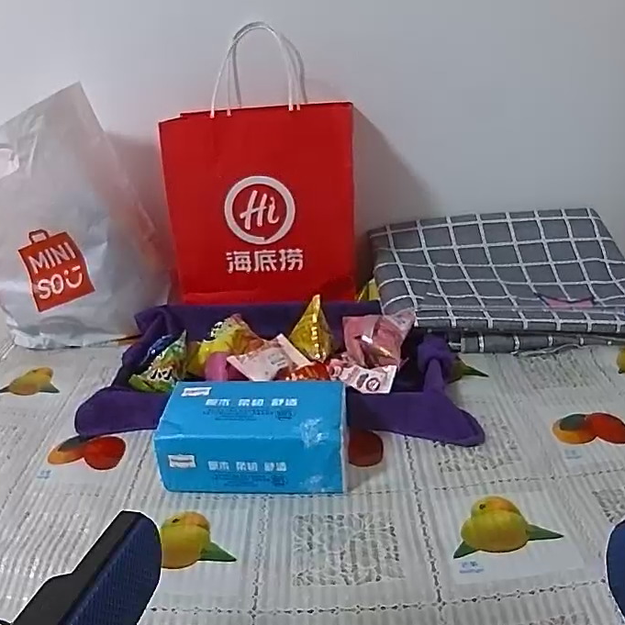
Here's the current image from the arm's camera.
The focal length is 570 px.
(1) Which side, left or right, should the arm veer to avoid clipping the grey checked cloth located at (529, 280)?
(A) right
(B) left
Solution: B
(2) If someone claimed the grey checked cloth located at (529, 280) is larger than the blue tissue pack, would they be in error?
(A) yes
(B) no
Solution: B
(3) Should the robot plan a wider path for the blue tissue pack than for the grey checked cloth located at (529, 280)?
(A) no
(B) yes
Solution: A
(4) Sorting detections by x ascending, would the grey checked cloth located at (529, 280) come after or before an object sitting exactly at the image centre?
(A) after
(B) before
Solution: A
